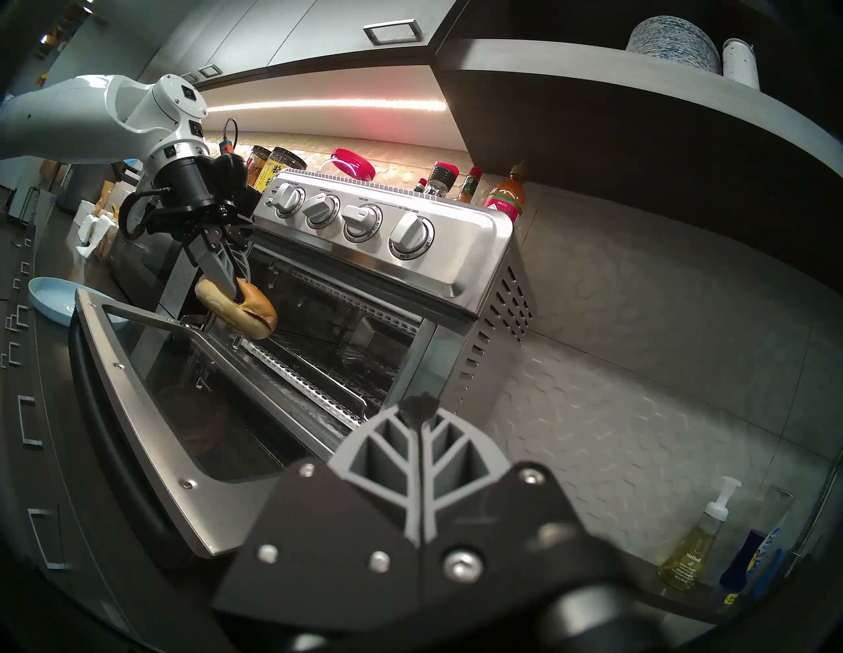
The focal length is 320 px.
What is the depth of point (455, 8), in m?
0.450
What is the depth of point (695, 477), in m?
0.460
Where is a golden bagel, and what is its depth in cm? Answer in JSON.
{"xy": [256, 309], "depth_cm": 34.5}
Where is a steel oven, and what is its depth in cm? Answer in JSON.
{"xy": [455, 255], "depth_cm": 30.6}
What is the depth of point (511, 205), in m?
0.514
